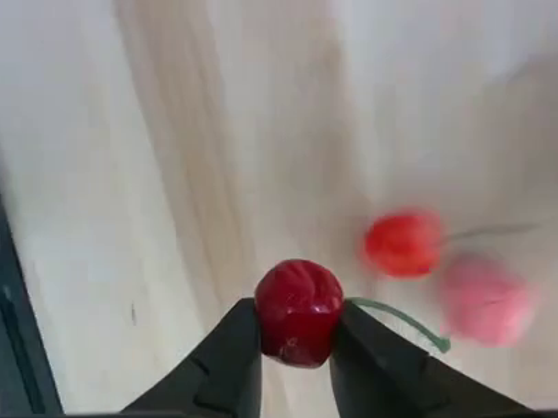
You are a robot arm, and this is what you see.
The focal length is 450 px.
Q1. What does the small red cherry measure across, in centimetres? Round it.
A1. 2

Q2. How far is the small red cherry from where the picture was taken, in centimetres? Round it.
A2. 9

